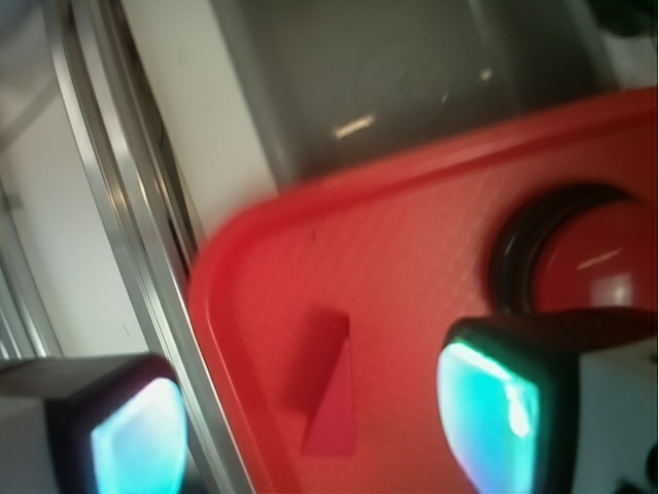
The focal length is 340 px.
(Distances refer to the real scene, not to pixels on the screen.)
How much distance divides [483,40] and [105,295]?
239mm

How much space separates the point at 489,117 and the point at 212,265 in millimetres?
150

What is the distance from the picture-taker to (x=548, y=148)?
0.149 metres

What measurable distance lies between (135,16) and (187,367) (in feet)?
0.625

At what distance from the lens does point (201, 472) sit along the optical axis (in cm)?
19.6

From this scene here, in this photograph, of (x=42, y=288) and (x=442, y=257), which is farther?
(x=42, y=288)

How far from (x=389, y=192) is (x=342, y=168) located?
0.027m

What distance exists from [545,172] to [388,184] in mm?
76

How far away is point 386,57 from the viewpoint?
0.523 ft

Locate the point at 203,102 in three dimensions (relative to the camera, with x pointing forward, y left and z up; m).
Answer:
(0.170, 0.056, 0.076)

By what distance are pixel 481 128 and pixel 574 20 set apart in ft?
0.236

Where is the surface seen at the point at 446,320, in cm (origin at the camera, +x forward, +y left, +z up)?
(16.8, -6.7, -3.4)

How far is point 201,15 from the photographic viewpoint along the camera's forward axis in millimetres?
165

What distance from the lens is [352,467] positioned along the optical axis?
0.607 feet

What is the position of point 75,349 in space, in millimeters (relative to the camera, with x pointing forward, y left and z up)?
(199, 146, -60)

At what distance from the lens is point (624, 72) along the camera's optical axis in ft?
0.473

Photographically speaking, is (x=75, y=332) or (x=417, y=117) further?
(x=75, y=332)

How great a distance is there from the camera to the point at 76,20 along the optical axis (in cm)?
16.9

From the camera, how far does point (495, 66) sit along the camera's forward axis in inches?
6.06

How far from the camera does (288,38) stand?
0.162 m

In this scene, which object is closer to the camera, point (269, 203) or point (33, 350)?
point (269, 203)
